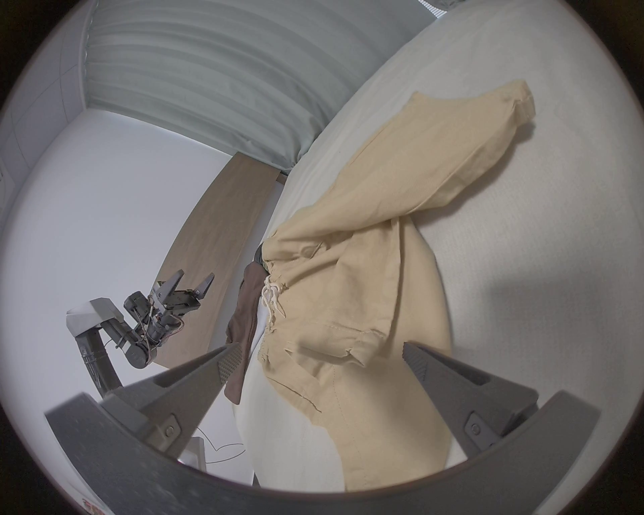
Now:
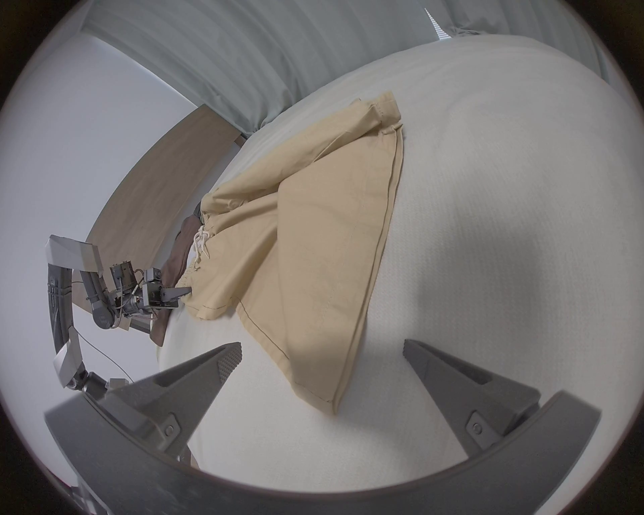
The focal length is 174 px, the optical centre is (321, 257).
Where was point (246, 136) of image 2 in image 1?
[285, 172]
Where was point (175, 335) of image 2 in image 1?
[255, 400]
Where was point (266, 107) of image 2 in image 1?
[297, 139]
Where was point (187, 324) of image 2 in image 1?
[270, 394]
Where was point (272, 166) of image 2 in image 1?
[368, 193]
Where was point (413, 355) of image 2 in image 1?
on the gripper
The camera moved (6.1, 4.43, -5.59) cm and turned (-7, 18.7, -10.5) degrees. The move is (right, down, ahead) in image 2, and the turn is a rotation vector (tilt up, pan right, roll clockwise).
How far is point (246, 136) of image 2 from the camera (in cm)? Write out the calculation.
Match in image 1: (285, 172)
Lens distortion: too large to triangulate
Depth ≈ 113.0 cm
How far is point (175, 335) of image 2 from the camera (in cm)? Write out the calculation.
Match in image 1: (255, 400)
Lens distortion: too large to triangulate
Depth ≈ 29.7 cm
